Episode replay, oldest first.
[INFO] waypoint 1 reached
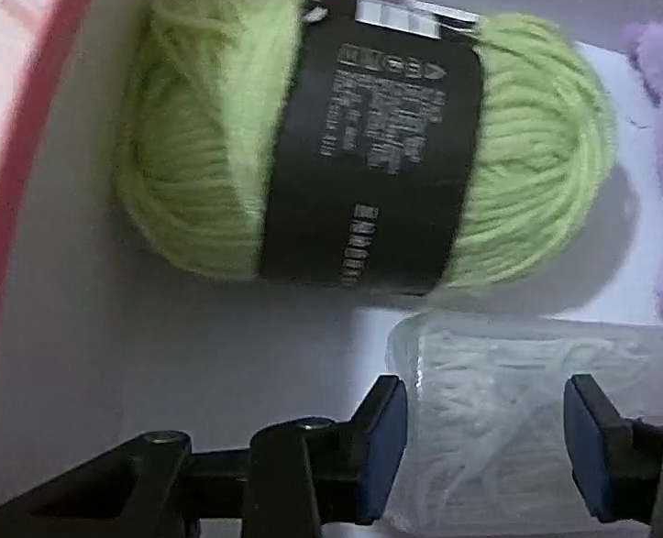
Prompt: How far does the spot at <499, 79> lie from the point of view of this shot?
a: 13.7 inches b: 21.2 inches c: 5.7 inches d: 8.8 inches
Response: c

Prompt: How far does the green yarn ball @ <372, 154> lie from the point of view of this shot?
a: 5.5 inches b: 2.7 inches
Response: a

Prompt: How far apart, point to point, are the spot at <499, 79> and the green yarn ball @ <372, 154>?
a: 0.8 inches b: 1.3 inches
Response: b

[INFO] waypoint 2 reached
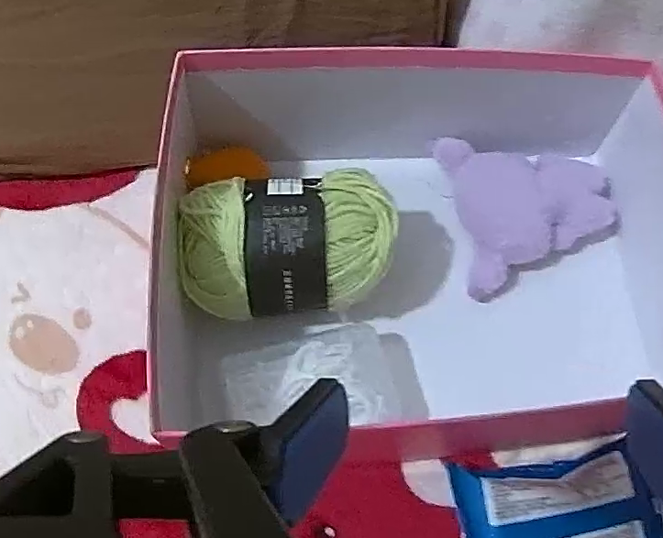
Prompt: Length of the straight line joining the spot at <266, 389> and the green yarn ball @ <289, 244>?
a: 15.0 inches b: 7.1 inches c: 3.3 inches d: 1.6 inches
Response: c

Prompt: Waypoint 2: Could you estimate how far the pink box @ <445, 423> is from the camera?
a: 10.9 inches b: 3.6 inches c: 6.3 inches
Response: a

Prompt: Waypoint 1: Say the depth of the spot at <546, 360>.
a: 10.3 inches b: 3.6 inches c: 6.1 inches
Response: c

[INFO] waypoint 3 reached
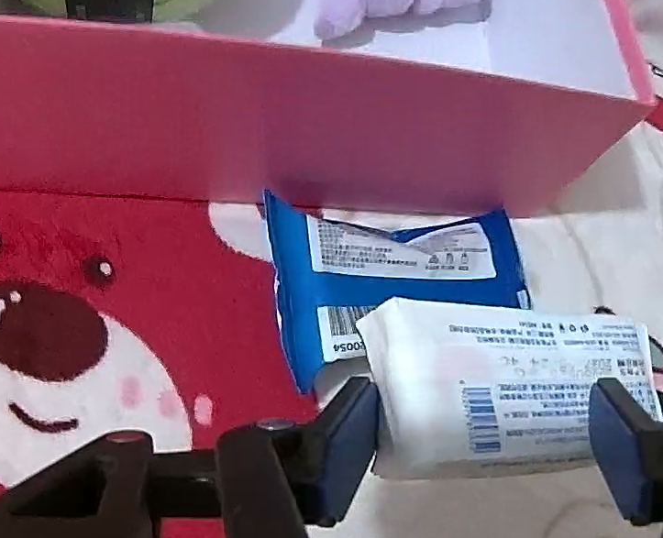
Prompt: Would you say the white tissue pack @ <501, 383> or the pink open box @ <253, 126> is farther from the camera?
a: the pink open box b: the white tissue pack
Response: a

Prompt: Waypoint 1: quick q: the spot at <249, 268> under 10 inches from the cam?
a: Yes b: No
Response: a

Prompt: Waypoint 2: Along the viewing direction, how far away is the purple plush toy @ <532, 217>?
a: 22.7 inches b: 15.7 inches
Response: b

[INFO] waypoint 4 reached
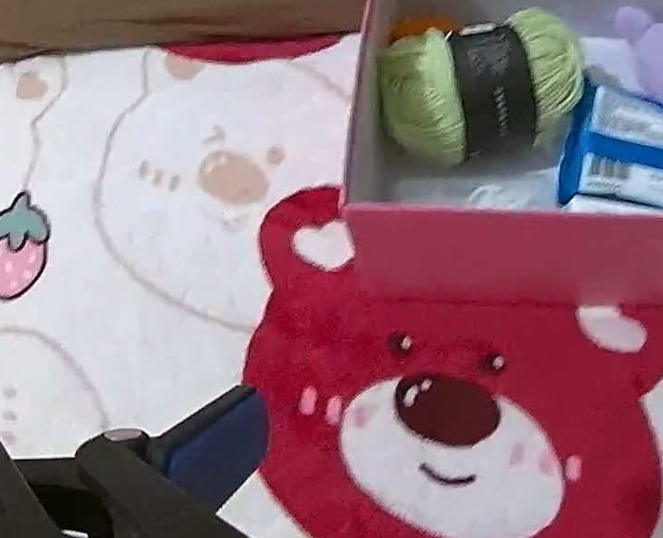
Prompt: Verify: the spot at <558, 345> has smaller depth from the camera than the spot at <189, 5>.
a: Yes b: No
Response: a

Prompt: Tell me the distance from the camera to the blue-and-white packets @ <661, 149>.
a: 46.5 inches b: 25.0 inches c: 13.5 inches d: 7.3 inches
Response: c

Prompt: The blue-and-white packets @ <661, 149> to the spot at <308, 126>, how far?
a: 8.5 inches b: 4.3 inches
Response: a

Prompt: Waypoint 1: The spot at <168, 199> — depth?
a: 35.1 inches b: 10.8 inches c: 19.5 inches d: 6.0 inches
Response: d

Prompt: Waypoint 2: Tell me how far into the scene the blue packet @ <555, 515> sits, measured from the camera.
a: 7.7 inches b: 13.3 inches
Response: b

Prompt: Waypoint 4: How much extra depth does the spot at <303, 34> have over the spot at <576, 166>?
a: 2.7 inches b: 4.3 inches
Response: b

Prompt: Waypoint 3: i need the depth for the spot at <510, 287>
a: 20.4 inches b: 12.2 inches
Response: b

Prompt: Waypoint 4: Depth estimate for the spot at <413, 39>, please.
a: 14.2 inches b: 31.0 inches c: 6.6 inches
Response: a

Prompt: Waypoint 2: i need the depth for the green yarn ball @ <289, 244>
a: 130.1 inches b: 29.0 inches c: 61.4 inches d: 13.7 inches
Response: d

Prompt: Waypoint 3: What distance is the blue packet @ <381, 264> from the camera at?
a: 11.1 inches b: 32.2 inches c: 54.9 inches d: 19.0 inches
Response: a

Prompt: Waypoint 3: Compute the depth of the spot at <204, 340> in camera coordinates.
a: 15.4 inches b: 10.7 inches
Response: b

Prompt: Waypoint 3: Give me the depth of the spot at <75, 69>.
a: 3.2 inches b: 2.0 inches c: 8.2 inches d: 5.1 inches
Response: c

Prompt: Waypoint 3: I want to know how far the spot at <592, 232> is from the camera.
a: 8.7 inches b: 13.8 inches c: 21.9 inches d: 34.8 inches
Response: b

